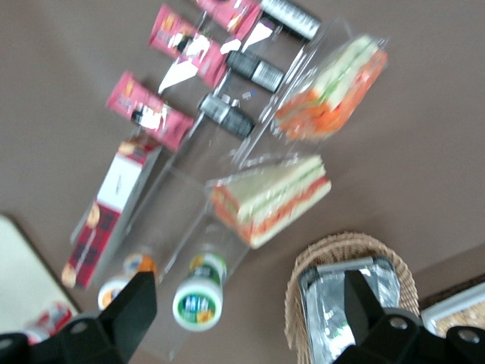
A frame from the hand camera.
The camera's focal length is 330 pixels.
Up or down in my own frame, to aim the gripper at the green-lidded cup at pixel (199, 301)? It's down.
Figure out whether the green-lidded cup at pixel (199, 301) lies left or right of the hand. I'm going with left.
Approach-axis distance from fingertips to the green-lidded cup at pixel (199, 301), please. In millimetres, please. 190 millimetres or so.
